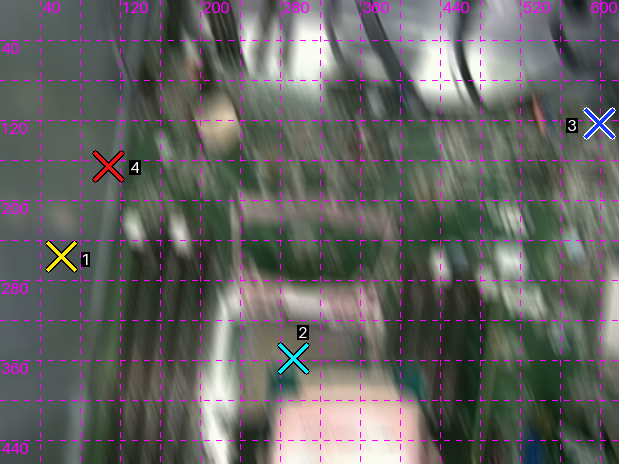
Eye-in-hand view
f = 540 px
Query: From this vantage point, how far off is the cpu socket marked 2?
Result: Approx. 9.7 inches
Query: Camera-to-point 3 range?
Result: Approx. 10.0 inches
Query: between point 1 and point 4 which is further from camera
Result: Point 4
